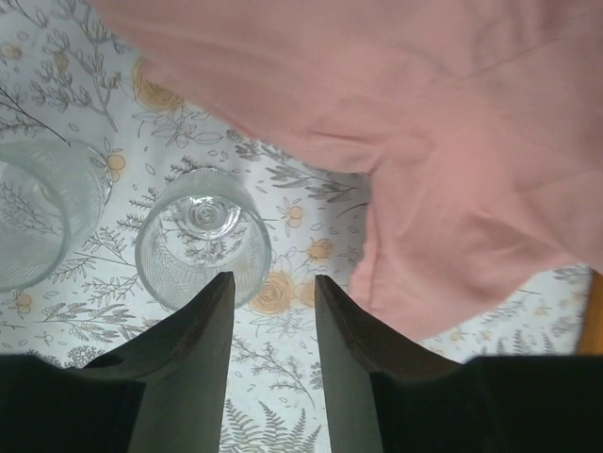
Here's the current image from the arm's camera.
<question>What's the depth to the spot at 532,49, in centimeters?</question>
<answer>15 cm from the camera.</answer>
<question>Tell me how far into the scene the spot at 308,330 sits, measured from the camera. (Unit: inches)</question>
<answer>Around 14 in.</answer>
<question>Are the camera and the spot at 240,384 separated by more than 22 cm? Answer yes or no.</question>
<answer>Yes</answer>
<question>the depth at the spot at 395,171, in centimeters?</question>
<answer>It's about 23 cm away.</answer>
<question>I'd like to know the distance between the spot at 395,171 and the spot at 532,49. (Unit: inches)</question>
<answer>Roughly 4 in in a straight line.</answer>
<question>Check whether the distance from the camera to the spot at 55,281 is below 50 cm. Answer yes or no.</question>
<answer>Yes</answer>
